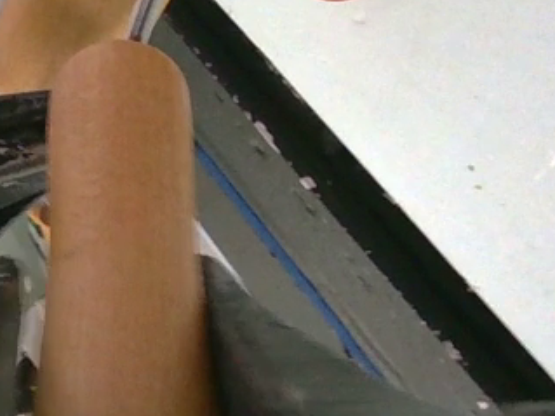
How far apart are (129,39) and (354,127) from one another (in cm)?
11.2

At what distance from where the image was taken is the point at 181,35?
0.316m

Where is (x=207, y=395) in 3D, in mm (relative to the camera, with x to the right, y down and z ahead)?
(-10, 26, 107)

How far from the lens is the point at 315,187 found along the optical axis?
29.5 centimetres

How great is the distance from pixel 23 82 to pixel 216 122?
0.147 meters

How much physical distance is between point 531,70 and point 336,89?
0.076 metres

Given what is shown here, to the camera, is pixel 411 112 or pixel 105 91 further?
pixel 411 112

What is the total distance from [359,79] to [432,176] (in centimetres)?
3.6

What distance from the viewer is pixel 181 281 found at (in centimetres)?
11.7

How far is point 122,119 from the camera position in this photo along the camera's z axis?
132mm

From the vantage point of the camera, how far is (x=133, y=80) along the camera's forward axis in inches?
5.41

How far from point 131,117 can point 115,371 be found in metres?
0.049

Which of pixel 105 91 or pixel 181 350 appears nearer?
pixel 181 350

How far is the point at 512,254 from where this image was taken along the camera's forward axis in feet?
0.742

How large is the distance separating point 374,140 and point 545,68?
73 millimetres

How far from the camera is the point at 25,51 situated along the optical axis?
0.186 metres

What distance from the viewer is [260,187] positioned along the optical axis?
1.080 ft

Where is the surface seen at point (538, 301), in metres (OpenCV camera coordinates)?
(0.070, 0.026, 0.228)

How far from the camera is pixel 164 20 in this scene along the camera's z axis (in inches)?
12.53

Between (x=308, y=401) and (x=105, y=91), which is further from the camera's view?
(x=105, y=91)

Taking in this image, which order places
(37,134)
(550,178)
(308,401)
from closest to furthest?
(308,401) < (37,134) < (550,178)

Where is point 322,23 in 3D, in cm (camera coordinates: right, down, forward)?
(1.3, -5.7, 23.7)

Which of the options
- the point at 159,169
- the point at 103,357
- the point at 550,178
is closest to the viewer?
the point at 103,357
